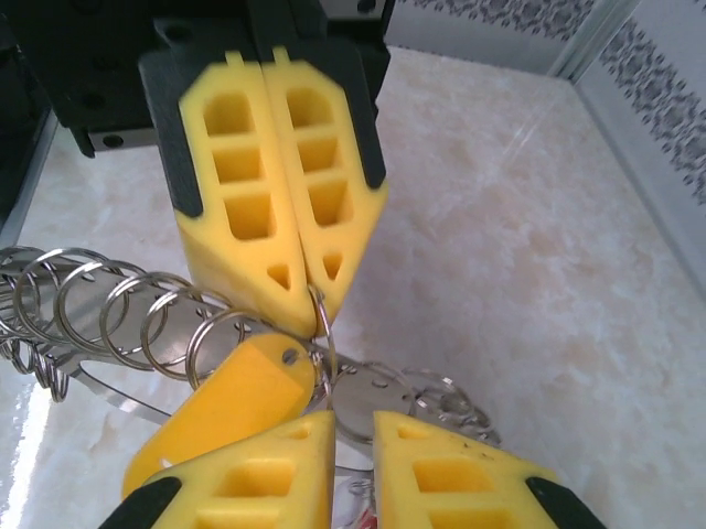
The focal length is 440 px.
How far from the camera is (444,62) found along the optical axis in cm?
65.4

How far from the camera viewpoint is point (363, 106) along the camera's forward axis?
0.357ft

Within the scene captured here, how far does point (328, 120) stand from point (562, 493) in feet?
0.297

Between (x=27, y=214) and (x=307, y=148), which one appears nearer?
(x=307, y=148)

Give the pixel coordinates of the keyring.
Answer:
[116,320]

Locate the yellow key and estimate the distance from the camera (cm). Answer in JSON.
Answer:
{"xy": [226, 398], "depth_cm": 9.3}

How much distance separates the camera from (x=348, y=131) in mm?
106

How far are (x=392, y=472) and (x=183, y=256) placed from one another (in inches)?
13.34

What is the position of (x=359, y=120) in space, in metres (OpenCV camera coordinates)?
(0.001, -0.037, 0.108)

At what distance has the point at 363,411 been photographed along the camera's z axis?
119mm

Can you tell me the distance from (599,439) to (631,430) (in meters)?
0.039

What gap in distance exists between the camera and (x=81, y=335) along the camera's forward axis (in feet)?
0.388

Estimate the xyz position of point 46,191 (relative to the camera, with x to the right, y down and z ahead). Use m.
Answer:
(-0.260, -0.066, 0.365)

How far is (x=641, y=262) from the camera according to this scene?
20.59 inches

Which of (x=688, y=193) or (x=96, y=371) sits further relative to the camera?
(x=688, y=193)

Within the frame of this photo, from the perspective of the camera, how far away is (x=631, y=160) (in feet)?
2.117

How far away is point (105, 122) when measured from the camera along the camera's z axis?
0.417 ft

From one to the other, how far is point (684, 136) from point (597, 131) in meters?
0.114

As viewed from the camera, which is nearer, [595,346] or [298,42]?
[298,42]
